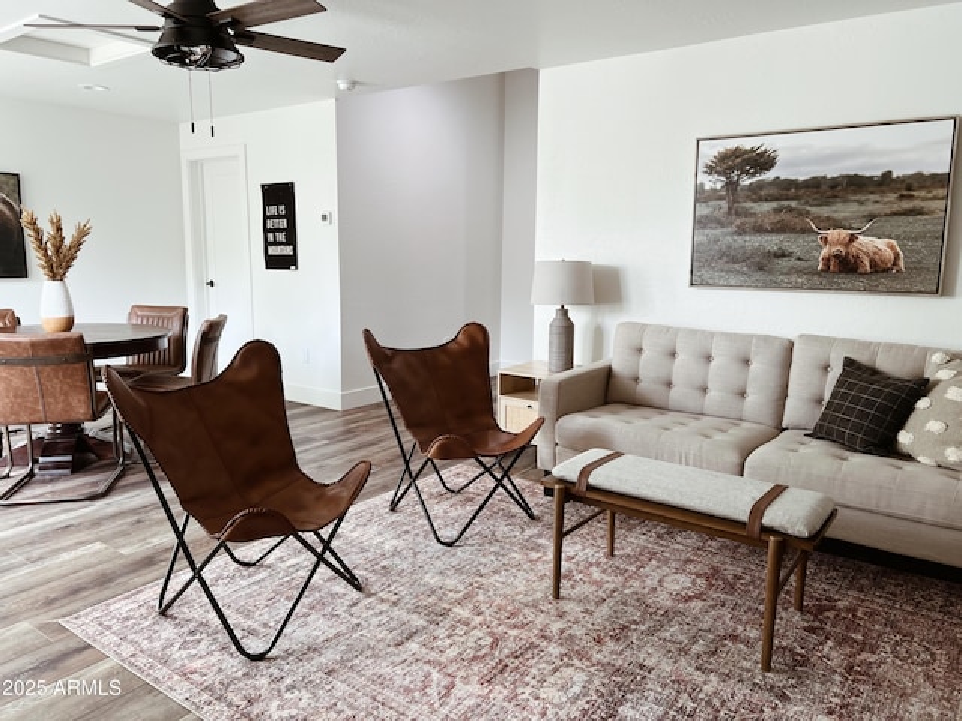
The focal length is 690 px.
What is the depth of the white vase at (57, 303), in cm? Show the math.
Endpoints: (57, 280), (57, 333)
Physical span: about 30.7 cm
Apparent span = 333 - 280 = 53 px
Depth = focal length * physical span / apparent span = 690 * 30.7 / 53 = 399.7 cm
